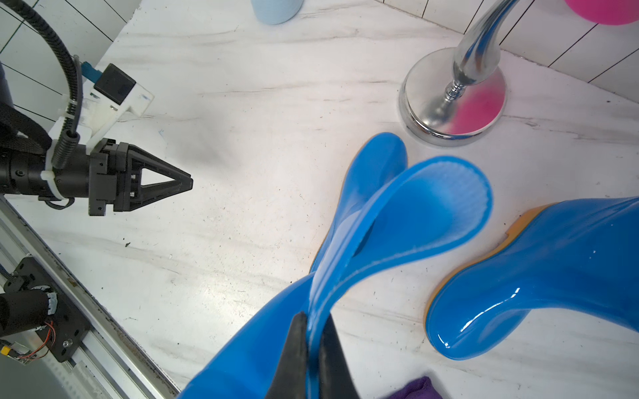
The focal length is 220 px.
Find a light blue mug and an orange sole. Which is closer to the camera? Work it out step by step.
Light blue mug: pixel (276, 15), depth ≈ 42.9 cm
Orange sole: pixel (531, 213), depth ≈ 30.9 cm
Depths: 30.9 < 42.9
Closer: orange sole
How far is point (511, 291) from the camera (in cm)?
23.8
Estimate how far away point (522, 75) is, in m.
0.35
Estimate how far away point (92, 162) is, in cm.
23.3
